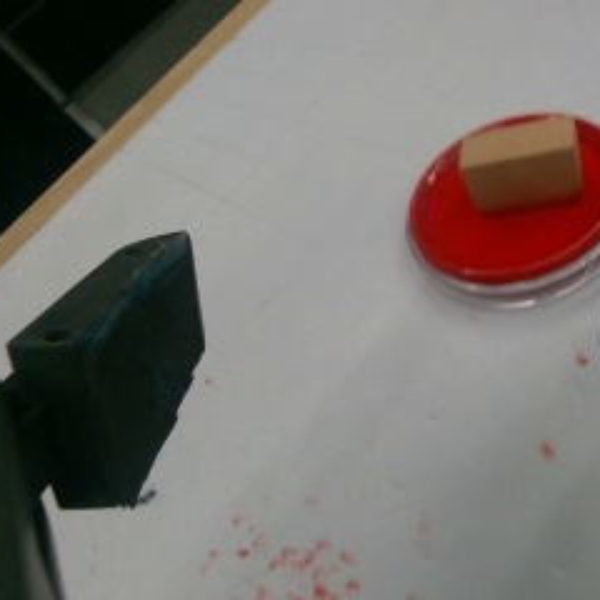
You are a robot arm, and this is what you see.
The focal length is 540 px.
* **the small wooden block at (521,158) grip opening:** 0.035 m
